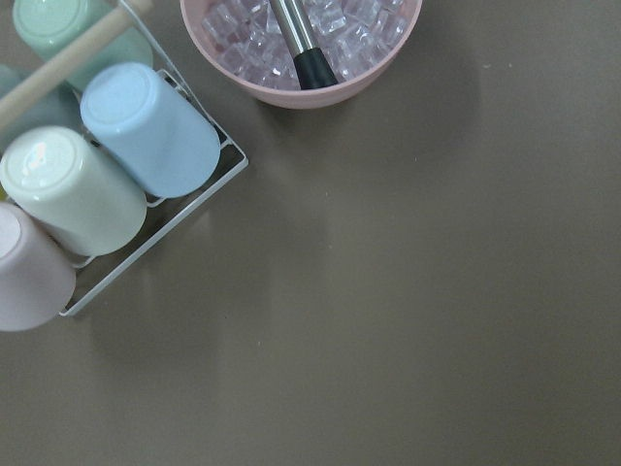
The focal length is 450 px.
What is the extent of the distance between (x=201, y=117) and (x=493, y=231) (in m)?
0.272

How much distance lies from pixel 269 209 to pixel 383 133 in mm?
129

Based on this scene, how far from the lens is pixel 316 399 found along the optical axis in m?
0.397

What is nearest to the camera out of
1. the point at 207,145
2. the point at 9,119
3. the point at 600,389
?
the point at 9,119

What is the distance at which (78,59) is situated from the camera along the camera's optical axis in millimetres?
280

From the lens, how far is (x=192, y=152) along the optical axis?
333mm

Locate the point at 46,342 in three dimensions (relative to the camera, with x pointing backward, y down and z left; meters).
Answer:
(-0.410, 0.097, 0.241)

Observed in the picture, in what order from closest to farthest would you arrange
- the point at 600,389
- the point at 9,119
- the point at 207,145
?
the point at 9,119, the point at 207,145, the point at 600,389

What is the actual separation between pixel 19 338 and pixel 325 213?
30.2 cm

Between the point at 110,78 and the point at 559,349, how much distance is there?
1.368ft

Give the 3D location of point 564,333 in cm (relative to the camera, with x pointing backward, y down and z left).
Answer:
(-39.9, 8.7, -22.4)

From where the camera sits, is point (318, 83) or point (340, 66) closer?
point (318, 83)

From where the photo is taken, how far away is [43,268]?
29.7cm

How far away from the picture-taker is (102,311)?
412 mm

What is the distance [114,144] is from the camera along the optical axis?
29.3 cm

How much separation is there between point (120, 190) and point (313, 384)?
22.7 cm

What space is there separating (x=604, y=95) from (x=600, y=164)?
6.7cm

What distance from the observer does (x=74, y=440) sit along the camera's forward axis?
399mm

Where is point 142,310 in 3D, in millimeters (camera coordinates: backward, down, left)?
(-411, 68, 154)

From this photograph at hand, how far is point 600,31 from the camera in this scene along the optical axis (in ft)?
1.407

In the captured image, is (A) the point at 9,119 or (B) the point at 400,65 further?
(B) the point at 400,65

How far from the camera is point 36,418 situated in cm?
40.2

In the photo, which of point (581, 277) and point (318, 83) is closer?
point (318, 83)
